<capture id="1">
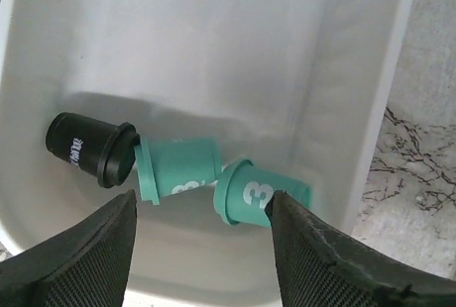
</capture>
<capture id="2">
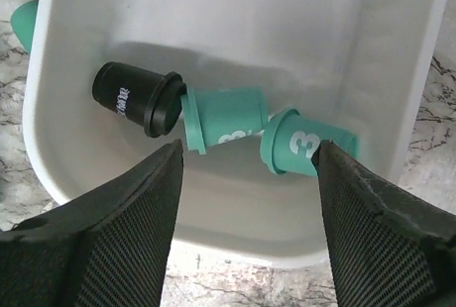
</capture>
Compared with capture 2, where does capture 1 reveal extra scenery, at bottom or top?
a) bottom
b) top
b
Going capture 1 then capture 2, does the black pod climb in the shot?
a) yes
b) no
a
